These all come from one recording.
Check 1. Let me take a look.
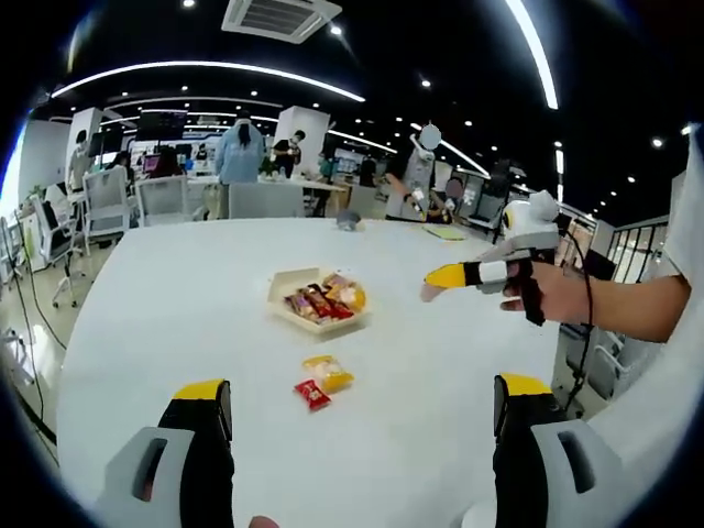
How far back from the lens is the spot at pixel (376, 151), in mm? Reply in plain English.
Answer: It's 5638 millimeters away.
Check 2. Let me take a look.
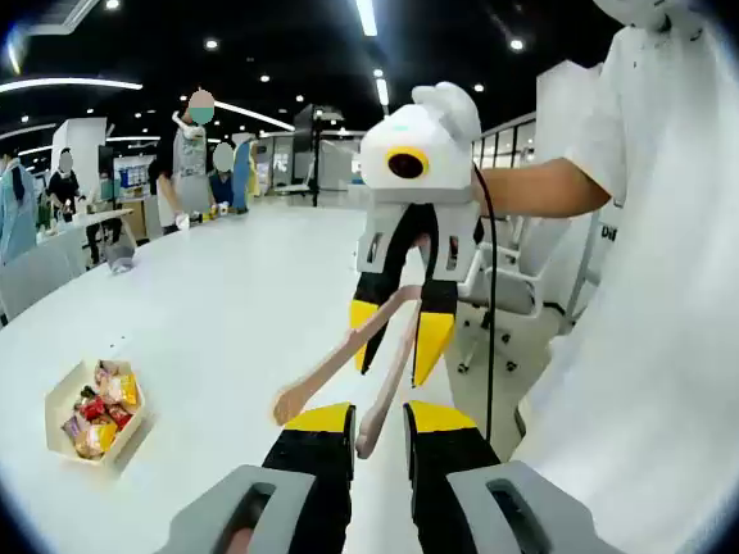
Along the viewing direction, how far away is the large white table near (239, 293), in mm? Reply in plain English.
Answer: It's 591 millimeters away.
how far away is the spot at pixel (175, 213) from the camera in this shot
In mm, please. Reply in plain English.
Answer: 1177 millimeters or so.
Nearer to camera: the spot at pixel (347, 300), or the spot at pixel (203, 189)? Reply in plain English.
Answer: It's the spot at pixel (347, 300).
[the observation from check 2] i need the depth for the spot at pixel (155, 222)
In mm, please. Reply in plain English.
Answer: Roughly 3540 millimeters from the viewpoint.
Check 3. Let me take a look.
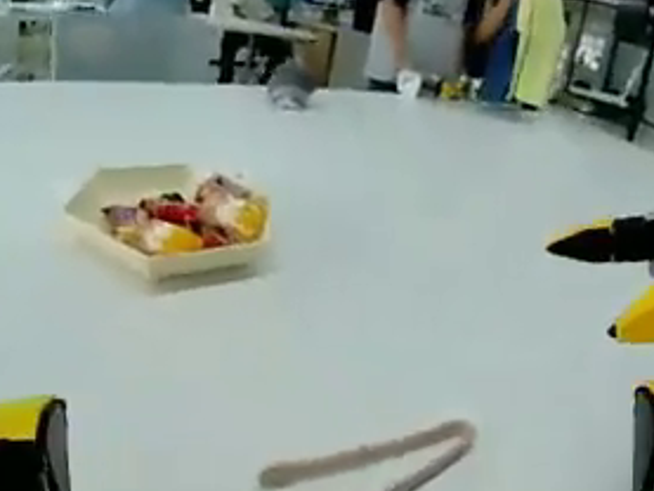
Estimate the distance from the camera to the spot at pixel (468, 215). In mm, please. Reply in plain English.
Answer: The spot at pixel (468, 215) sits about 677 millimeters away.
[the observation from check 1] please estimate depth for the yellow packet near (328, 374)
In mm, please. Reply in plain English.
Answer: Somewhere near 289 millimeters.
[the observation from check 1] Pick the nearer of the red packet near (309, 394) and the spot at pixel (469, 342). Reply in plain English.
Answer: The red packet near (309, 394).
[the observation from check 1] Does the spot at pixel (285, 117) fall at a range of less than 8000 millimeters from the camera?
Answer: Yes
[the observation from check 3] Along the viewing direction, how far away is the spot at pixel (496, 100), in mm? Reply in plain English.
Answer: I'd estimate 1666 millimeters.
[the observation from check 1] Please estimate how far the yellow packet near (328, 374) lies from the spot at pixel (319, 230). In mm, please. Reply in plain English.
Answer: I'd say 770 millimeters.
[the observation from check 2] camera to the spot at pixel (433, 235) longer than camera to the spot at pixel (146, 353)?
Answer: No
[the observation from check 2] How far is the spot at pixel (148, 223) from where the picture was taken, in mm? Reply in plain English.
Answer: Maybe 3392 millimeters.
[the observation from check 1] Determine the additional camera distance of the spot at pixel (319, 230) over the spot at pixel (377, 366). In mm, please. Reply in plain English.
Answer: About 635 millimeters further away.
